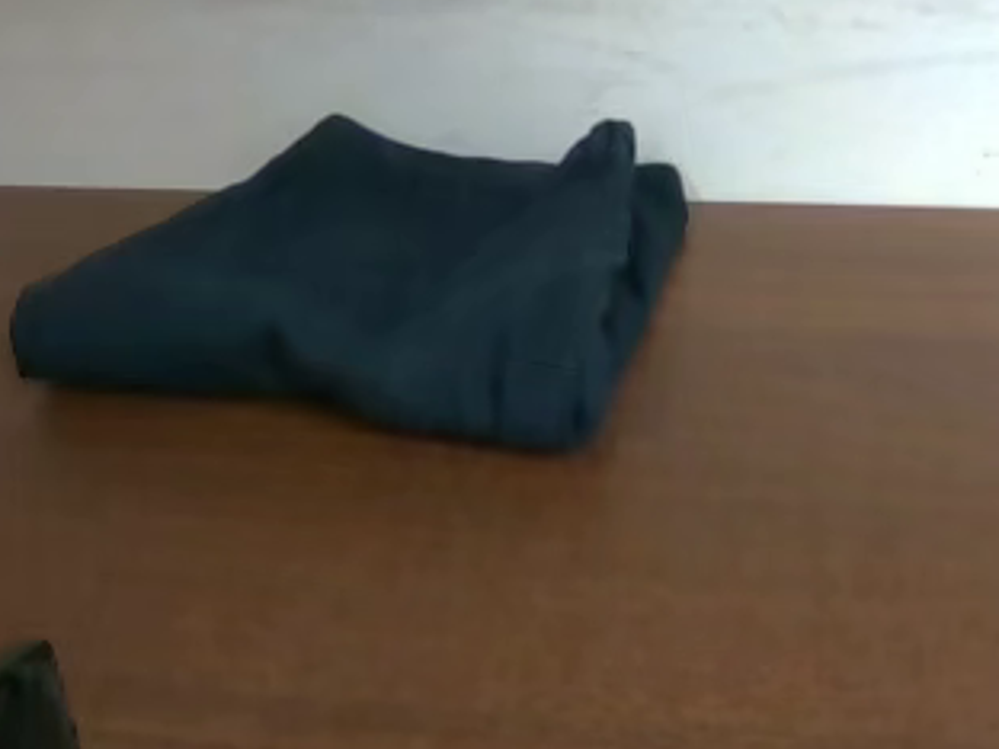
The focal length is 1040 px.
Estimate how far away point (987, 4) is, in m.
0.56
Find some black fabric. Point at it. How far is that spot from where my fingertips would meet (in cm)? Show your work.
Where the fingertips would meet: pixel (571, 689), depth: about 9.5 cm
Black fabric: pixel (411, 286), depth: about 47.5 cm
Forward = object depth - fingertip depth = 47.5 - 9.5 = 38.0 cm
Right of the fingertips: about -7.7 cm
Down from the fingertips: about -5.0 cm
Total distance = sqrt(forward^2 + right^2 + down^2) = sqrt(38.0^2 + (-7.7)^2 + (-5.0)^2) = 39.1 cm
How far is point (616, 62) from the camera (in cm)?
59.8
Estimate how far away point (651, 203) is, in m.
0.57
